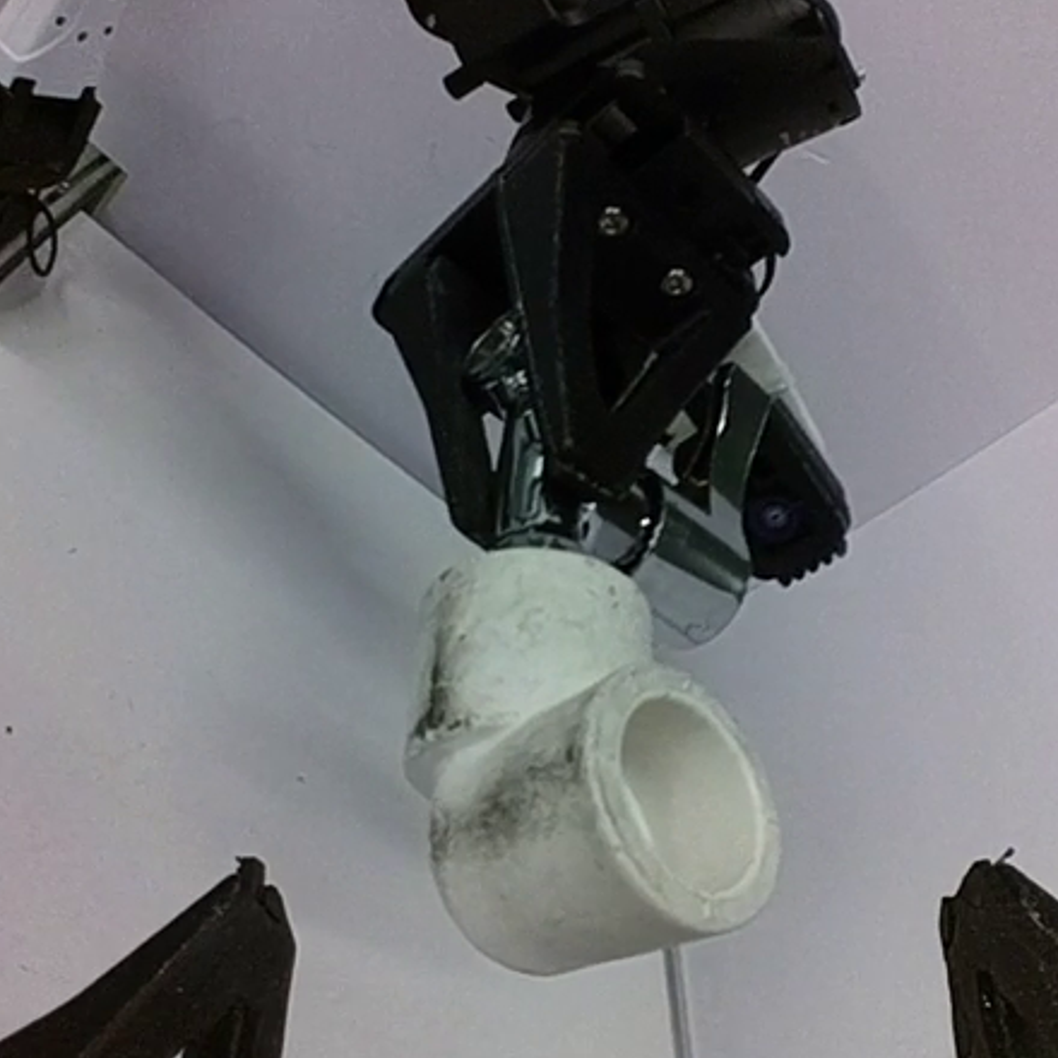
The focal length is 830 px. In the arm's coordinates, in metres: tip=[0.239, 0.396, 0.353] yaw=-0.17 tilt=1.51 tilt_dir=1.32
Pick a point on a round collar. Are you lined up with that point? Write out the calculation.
Round collar: at (597, 770)
Spot straight below the gripper: (635, 925)
Gap right in the picture ≈ -0.026 m
Gap up in the picture ≈ 0.003 m
Picture right, in the arm's axes = (cos(yaw), sin(yaw)) = (cos(-0.17), sin(-0.17)) = (0.986, -0.169)
Picture up, in the arm's axes = (-sin(yaw), cos(yaw)) = (0.169, 0.986)
Move = gap right · picture right + gap up · picture up = -0.026 · (0.986, -0.169) + 0.003 · (0.169, 0.986) = (-0.025, 0.007) m
New position = tip + move = (0.239, 0.396) + (-0.025, 0.007) = (0.214, 0.403) m
Distance to move = √((-0.025)² + 0.007²) = 0.026 m
Lined up (within 0.02 m)? 0.026 ≥ 0.02, so no
